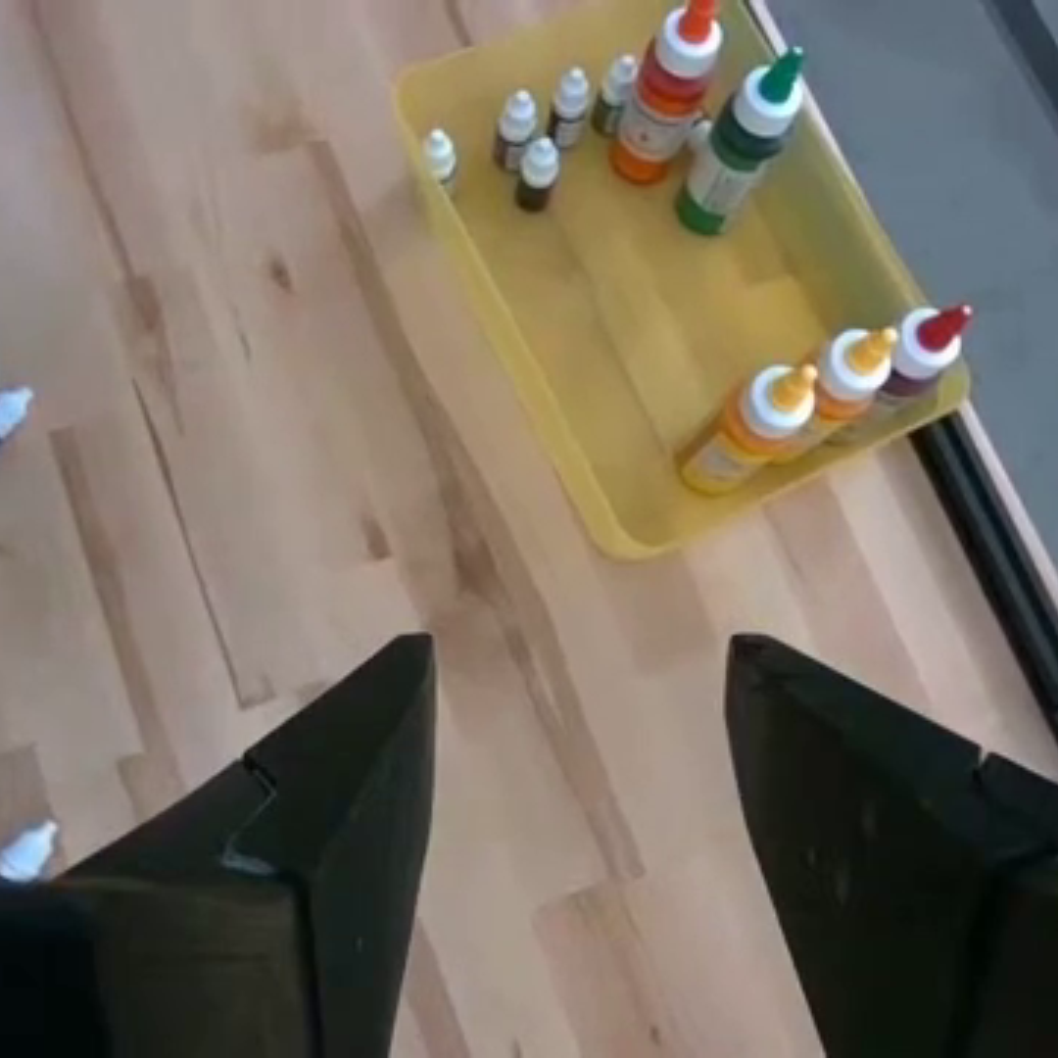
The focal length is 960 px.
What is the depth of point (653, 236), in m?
0.510
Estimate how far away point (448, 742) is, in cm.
43.5
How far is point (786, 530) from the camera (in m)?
0.479
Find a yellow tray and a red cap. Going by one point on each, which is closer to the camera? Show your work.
Yellow tray: pixel (636, 310), depth ≈ 49.8 cm
Red cap: pixel (941, 327), depth ≈ 39.7 cm
Comparison: 39.7 < 49.8
Answer: red cap
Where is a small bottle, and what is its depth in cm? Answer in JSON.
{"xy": [765, 412], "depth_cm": 38.6}
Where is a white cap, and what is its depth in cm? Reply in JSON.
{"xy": [545, 157], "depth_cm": 46.9}
